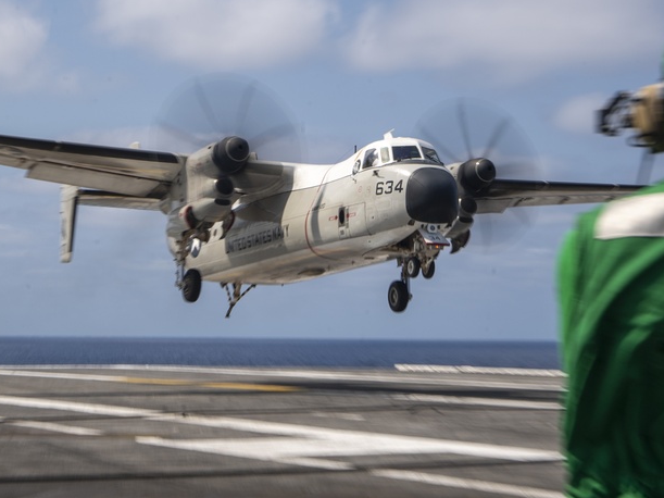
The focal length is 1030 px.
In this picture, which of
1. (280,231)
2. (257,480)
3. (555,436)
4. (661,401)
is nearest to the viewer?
(661,401)

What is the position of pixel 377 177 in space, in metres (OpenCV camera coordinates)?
(1.11, -1.74, 25.11)

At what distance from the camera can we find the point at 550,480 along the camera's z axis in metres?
9.83

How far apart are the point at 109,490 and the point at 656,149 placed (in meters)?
7.28

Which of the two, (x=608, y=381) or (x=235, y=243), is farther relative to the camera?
(x=235, y=243)

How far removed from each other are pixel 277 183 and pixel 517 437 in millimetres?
16826

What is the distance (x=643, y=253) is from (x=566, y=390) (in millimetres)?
409

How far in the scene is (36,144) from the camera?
1053 inches

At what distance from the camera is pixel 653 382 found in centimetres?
232

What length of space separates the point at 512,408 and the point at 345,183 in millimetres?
9360

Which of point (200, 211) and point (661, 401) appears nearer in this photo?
point (661, 401)

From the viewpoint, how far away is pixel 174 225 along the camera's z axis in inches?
1184

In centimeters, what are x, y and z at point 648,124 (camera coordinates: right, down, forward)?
(78, -31, 254)

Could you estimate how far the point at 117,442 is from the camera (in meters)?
12.6

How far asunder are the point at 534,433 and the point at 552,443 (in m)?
1.24

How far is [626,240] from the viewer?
2333 mm

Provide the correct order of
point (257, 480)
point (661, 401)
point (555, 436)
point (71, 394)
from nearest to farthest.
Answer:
point (661, 401) → point (257, 480) → point (555, 436) → point (71, 394)

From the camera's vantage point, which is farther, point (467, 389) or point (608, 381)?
point (467, 389)

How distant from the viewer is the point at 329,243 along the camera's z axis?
2645cm

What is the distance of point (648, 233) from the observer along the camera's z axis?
2311mm

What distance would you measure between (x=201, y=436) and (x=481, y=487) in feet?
16.2

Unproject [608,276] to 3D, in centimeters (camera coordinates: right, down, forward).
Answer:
(63, 6, 236)

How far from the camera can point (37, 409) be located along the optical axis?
17312 mm
